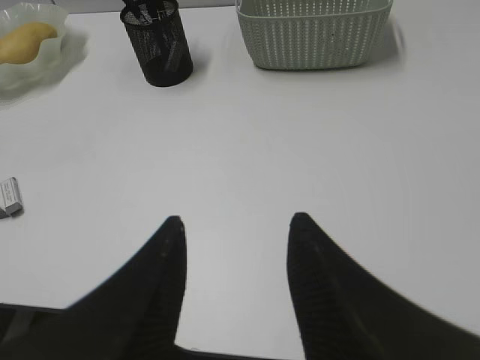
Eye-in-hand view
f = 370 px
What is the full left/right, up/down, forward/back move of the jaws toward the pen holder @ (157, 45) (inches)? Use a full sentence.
The move that takes the tool tip to the pen holder @ (157, 45), in its own frame, is 3.8 inches left, 0.7 inches up and 16.1 inches forward.
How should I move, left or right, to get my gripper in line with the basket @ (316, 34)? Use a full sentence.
Compared with the jaws, the basket @ (316, 34) is off to the right.
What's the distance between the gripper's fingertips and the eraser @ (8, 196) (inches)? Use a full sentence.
The Euclidean distance from the gripper fingertips to the eraser @ (8, 196) is 16.1 inches.
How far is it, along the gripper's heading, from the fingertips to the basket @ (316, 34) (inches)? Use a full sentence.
The gripper's remaining advance to be level with the basket @ (316, 34) is 15.0 inches.
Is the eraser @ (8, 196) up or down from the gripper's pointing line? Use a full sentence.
For pointing at the eraser @ (8, 196), the required vertical shift in gripper coordinates is down.
